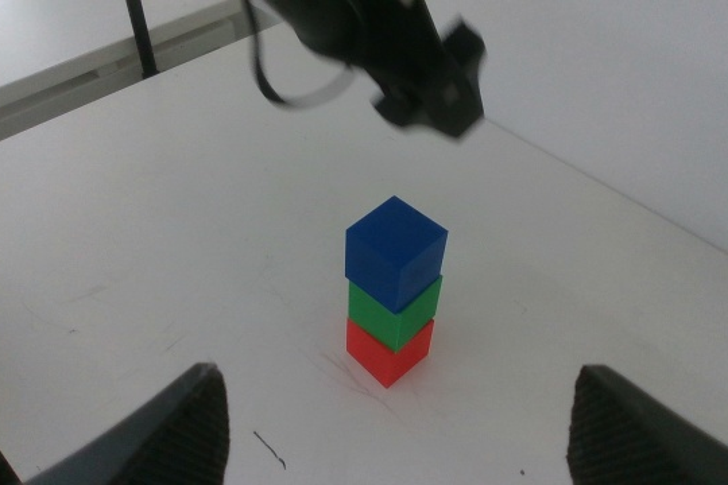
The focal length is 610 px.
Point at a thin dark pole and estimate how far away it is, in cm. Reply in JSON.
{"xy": [147, 61], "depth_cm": 81.9}
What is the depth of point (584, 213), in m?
0.647
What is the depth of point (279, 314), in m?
0.545
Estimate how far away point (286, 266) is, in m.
0.581
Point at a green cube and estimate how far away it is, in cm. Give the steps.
Position in the image: (392, 328)
Edges: (351, 318), (435, 312)
Apparent size = sqrt((435 - 351)^2 + (318 - 312)^2) = 84 px
Physical size: about 6.5 cm
Depth = focal length * physical size / apparent size = 610 * 6.5 / 84 = 47.2 cm
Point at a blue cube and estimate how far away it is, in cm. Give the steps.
Position in the image: (395, 240)
Edges: (364, 290), (423, 214)
Apparent size = sqrt((423 - 364)^2 + (290 - 214)^2) = 96 px
Physical size: about 6.8 cm
Depth = focal length * physical size / apparent size = 610 * 6.8 / 96 = 43.2 cm
